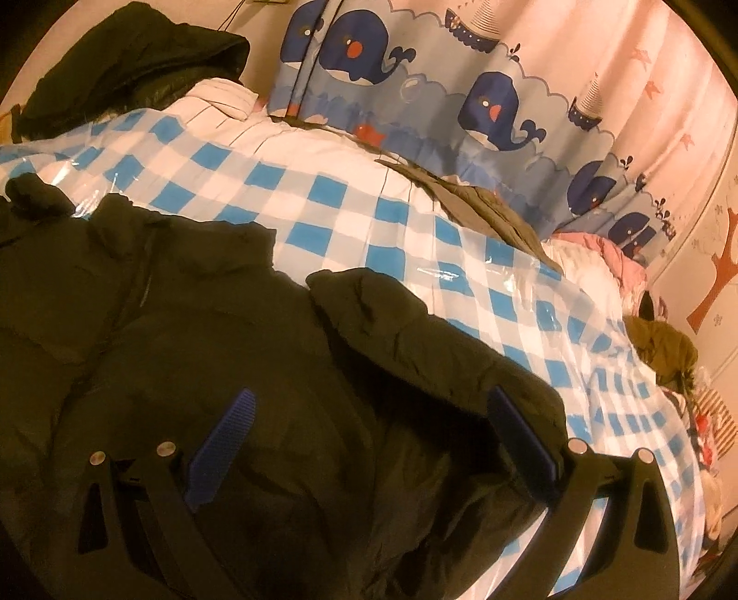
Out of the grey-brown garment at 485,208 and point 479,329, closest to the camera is point 479,329.
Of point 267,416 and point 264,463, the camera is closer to point 264,463.
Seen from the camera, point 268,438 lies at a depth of 0.15 meters.
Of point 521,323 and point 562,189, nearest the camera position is point 521,323.
